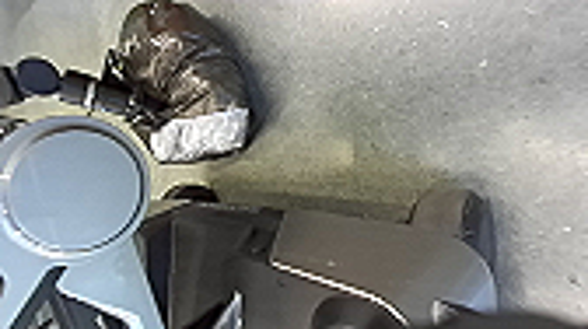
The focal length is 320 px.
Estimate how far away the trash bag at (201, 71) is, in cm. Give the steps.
Physical size ~ 16.5 cm
Endpoints: (145, 93), (234, 60)
Size in the image = sqrt((234 - 145)**2 + (93 - 60)**2) = 95 px
Depth = focal length * physical size / size in the image = 320 * 16.5 / 95 = 55.6 cm
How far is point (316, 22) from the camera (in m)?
0.521
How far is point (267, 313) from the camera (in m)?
0.313
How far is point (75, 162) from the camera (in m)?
0.281
